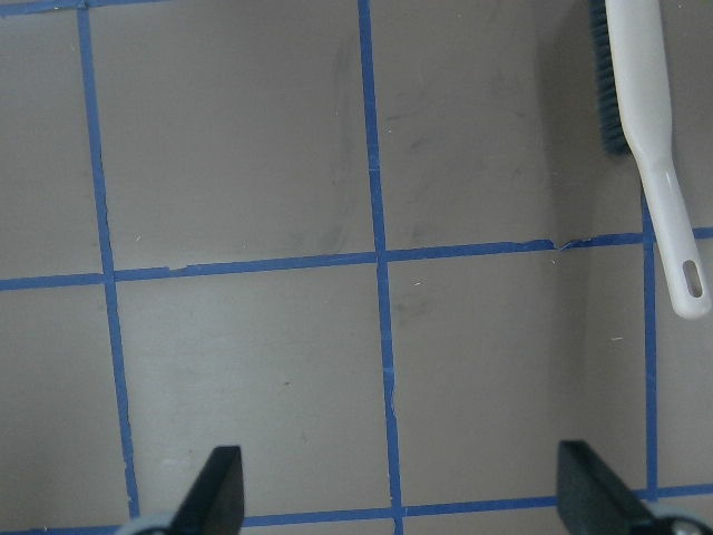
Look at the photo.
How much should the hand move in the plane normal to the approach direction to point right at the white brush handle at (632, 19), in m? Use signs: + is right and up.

(0.196, 0.225)

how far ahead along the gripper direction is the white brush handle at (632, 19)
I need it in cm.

25.1

